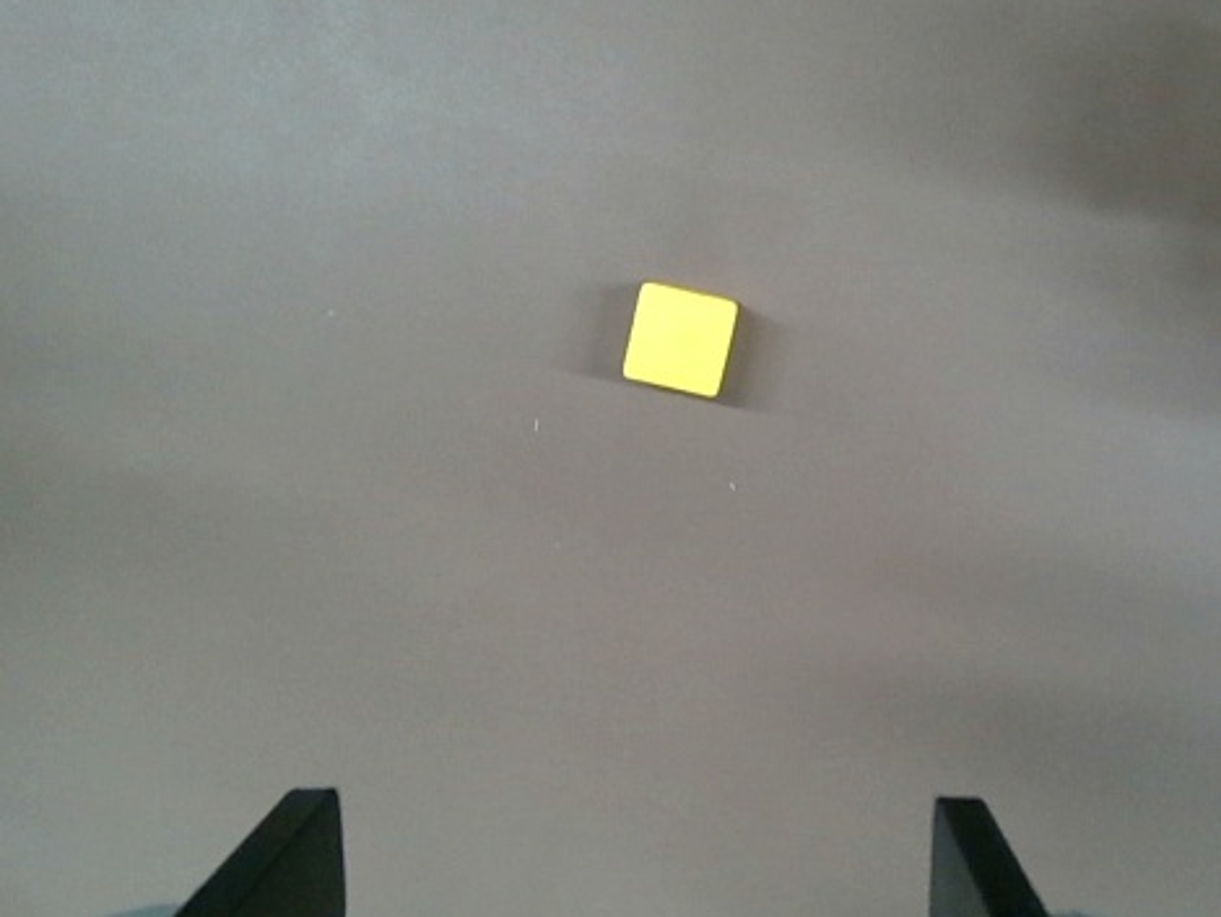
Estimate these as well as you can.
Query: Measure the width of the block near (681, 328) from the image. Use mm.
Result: 50
